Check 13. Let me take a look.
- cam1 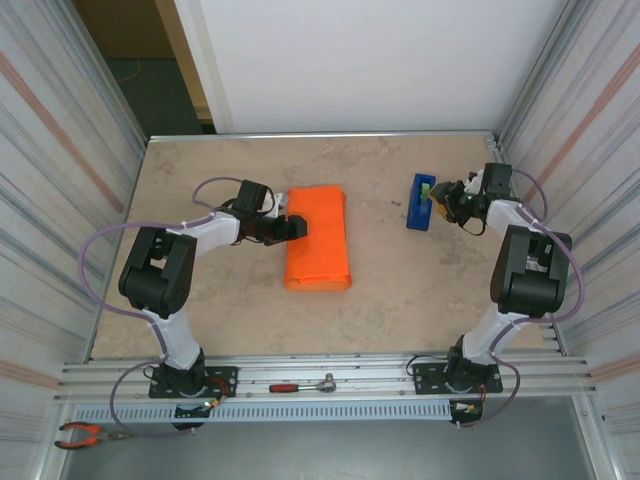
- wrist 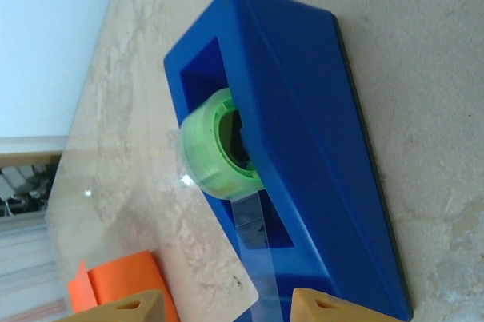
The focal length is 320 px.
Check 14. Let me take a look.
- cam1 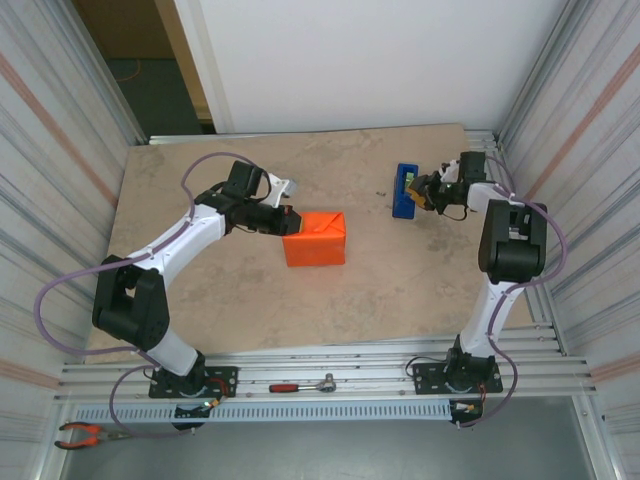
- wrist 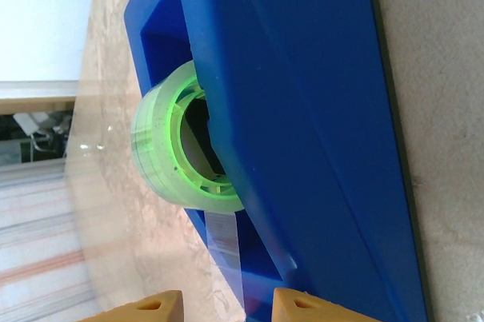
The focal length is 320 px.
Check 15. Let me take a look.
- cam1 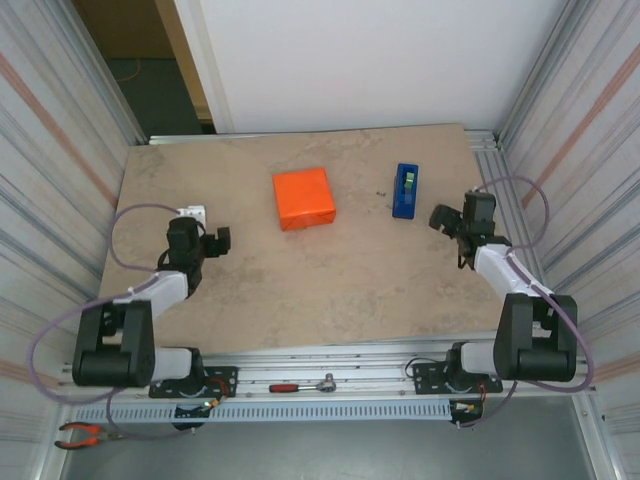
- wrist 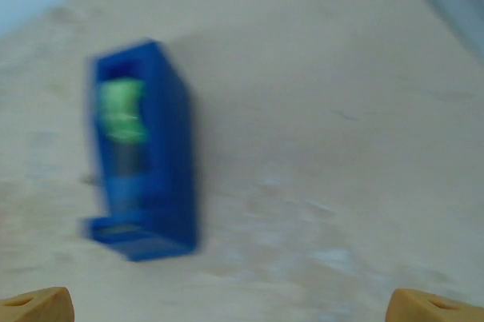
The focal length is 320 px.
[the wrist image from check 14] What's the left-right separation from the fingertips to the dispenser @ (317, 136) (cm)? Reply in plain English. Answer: It comes to 2.3 centimetres right.
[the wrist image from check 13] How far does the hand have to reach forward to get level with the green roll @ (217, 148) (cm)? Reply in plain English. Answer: 4.2 centimetres in the pointing direction.
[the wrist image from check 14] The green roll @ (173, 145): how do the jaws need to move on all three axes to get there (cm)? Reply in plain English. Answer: 1.4 centimetres left, 4.7 centimetres up and 0.7 centimetres forward.
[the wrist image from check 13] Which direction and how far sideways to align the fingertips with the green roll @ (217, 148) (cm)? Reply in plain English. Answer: About 0.5 centimetres left, I think.
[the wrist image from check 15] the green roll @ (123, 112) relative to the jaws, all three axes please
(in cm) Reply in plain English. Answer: 6.9 centimetres left, 2.6 centimetres up and 13.5 centimetres forward in the hand's frame.
